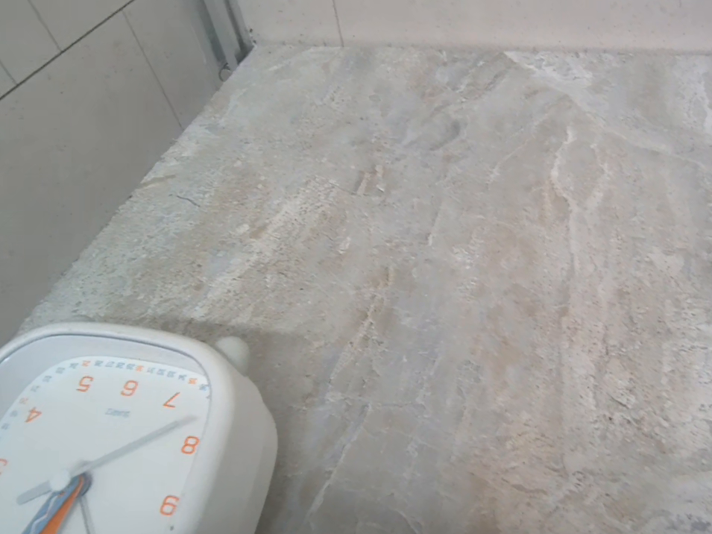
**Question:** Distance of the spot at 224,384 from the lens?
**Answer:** Somewhere near 15 centimeters.

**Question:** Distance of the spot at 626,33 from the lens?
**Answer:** Somewhere near 35 centimeters.

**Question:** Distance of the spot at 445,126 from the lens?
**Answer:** Somewhere near 31 centimeters.

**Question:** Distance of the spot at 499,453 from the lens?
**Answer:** Somewhere near 17 centimeters.

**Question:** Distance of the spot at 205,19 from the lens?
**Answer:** Somewhere near 45 centimeters.

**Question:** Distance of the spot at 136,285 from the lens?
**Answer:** Somewhere near 27 centimeters.

